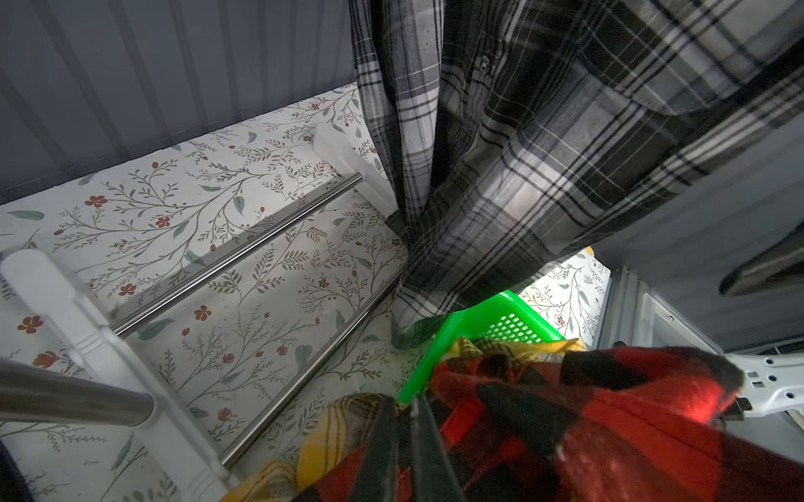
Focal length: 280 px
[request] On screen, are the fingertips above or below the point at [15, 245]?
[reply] The fingertips appear below the point at [15, 245] in the picture.
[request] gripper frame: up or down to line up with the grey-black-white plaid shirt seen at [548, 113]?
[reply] Move up.
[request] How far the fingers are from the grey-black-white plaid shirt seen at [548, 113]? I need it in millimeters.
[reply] Close to 158 millimeters.
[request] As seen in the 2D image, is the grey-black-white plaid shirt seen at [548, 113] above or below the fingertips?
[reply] In the 2D image, the grey-black-white plaid shirt seen at [548, 113] is above the fingertips.
